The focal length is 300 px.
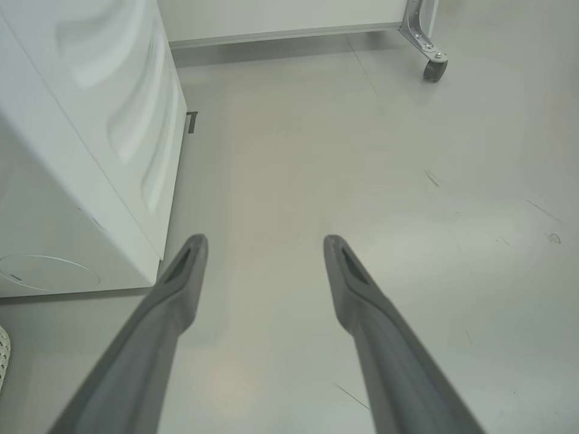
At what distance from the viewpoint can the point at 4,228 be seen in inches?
9.68

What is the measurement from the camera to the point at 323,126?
66.1cm

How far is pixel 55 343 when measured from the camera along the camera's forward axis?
0.353 m

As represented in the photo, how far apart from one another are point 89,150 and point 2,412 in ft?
1.134

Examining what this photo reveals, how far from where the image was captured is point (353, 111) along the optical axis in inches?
27.51

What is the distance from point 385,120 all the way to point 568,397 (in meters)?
0.540

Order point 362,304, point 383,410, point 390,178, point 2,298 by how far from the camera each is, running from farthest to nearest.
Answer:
point 390,178, point 2,298, point 362,304, point 383,410

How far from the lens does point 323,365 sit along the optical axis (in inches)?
14.21

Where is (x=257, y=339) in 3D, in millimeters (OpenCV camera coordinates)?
(-42, 159, 376)

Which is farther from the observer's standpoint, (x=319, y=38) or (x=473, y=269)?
(x=319, y=38)

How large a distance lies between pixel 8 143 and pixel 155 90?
321 mm

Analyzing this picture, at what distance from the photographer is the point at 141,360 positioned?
0.062 meters

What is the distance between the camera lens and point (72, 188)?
0.228 m

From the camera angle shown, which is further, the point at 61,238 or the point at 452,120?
the point at 452,120

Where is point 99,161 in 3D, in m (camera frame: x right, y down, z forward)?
(-0.183, -0.055, 0.270)

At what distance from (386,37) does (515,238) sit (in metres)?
0.714

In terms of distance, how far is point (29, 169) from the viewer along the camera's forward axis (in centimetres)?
20.3

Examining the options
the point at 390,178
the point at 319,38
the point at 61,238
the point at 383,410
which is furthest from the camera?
the point at 319,38

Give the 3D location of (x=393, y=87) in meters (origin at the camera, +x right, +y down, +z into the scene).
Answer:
(0.242, -0.306, 0.760)

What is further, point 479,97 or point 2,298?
point 479,97

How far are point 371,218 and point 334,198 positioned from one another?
0.070 m

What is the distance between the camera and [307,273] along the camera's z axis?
0.440m

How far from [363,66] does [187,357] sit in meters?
0.802
